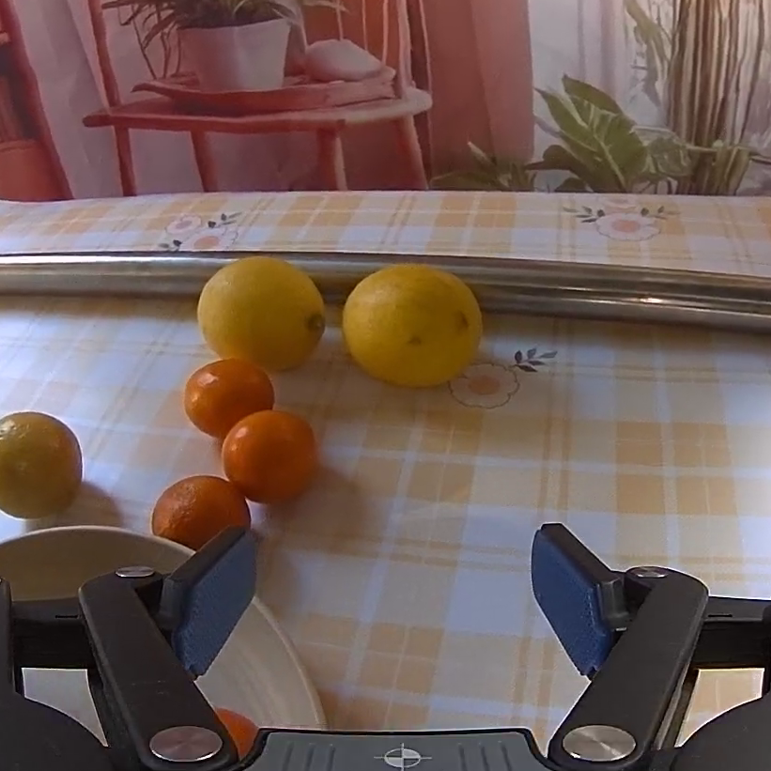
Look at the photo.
[request] If the small lemon at (x=256, y=308) is nudged a bit to the left in the camera view, does the horizontal gap between it and the big lemon at (x=413, y=325) shrink?
Options: no | yes
[reply] no
[request] From the camera's view, is it untrue that the small lemon at (x=256, y=308) is not to the left of the big lemon at (x=413, y=325)?
Options: yes | no
[reply] yes
